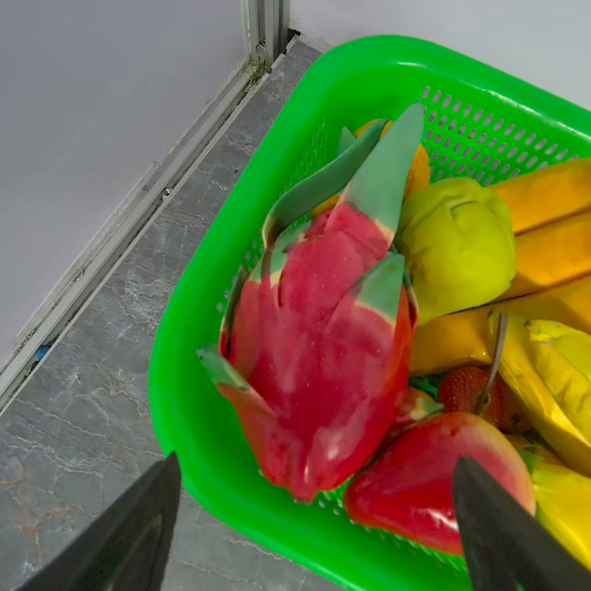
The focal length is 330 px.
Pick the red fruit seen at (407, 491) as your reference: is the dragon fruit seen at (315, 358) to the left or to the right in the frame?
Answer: left
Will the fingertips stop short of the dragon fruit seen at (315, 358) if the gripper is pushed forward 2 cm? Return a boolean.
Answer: True
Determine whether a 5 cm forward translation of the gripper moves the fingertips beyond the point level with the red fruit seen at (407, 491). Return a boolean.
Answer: True
